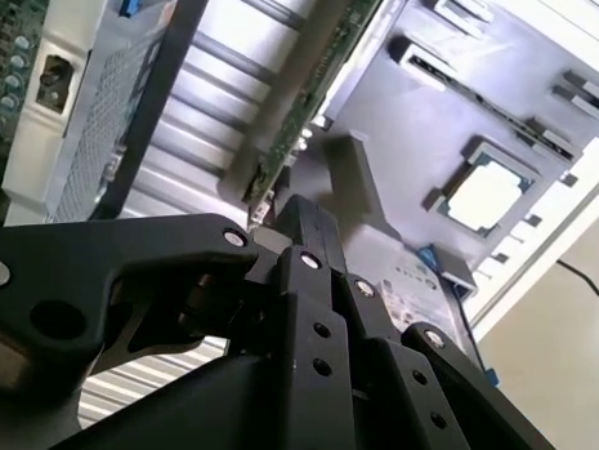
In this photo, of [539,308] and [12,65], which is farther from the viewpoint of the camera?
[539,308]

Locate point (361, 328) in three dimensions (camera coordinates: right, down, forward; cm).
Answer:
(1.3, 2.2, 10.7)

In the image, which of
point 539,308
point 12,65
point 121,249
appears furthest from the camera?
point 539,308

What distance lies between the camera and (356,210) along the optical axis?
272 mm

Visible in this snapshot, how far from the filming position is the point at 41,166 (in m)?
0.193

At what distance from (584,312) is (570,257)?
9.03 inches

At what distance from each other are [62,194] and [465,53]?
0.853ft

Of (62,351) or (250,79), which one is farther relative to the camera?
(250,79)

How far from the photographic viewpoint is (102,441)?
0.194 feet

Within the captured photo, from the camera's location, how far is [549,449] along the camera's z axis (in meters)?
0.093

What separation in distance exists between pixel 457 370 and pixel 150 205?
0.327 metres

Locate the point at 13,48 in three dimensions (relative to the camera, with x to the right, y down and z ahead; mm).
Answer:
(-178, -110, 314)

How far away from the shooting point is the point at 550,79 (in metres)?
0.345

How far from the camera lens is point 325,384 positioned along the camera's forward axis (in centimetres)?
7.6

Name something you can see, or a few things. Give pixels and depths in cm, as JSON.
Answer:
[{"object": "gpu", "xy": [326, 75], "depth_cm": 28.0}]

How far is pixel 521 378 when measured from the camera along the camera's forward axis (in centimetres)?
168.3

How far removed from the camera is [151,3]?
9.42 inches

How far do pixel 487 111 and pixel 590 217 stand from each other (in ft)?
0.435
